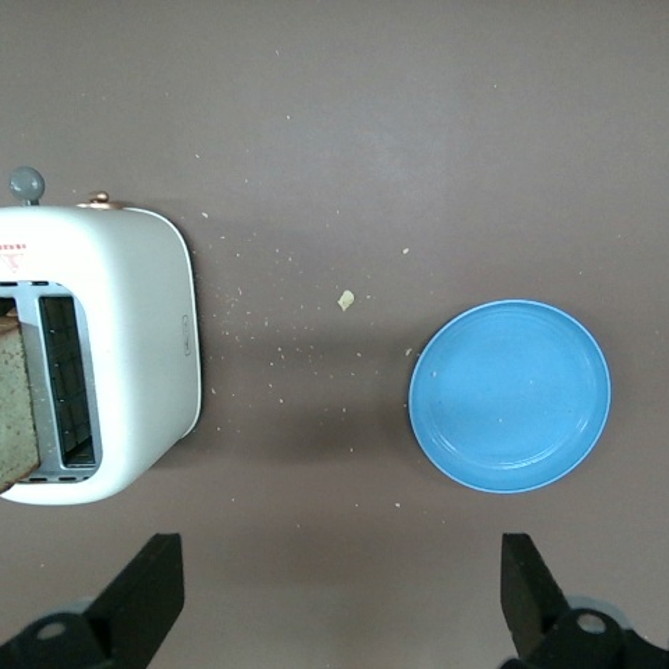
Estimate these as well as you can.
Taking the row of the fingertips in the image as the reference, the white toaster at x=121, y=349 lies above it.
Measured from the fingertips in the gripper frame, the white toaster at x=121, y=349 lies 17.5 cm left, 3.6 cm up and 22.8 cm forward.
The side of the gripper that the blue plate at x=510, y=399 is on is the right.
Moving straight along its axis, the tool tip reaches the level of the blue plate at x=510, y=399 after 38.5 cm.
